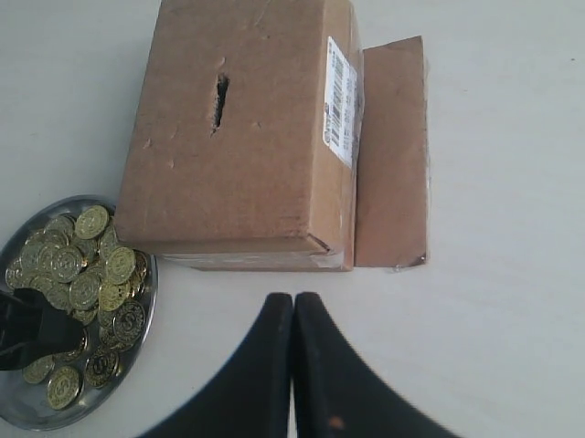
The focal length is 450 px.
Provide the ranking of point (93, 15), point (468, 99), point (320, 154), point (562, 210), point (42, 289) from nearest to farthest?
point (320, 154), point (562, 210), point (468, 99), point (42, 289), point (93, 15)

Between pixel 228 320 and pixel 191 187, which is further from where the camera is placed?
pixel 228 320

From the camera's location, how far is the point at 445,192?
32.4cm

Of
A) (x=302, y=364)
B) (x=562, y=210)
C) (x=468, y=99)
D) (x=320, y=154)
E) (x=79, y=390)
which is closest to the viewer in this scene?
(x=302, y=364)

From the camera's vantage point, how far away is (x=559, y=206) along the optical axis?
296 millimetres

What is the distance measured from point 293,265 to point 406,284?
0.079 meters

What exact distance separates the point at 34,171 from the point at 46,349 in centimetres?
22.8

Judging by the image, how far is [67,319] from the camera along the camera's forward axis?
1.178ft

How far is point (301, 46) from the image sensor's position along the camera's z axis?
28.0cm

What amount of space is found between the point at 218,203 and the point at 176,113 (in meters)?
0.078

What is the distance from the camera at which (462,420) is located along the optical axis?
0.274 metres

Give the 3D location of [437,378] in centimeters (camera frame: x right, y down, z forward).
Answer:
(9.2, 11.2, 28.6)

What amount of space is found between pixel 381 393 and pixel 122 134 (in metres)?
0.440

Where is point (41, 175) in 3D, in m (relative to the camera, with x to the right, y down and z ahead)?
(-0.264, -0.027, 0.482)

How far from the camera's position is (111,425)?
35.5cm

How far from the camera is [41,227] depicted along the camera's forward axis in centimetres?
44.0

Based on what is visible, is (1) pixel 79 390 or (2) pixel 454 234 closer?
(2) pixel 454 234

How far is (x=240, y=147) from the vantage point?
0.270 metres

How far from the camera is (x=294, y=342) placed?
0.098m

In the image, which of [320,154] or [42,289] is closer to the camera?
[320,154]

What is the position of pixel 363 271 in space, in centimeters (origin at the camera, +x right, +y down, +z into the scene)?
(5.2, 5.1, 32.5)

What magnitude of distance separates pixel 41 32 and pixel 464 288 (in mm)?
576

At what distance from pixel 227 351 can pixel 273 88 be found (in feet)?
0.649
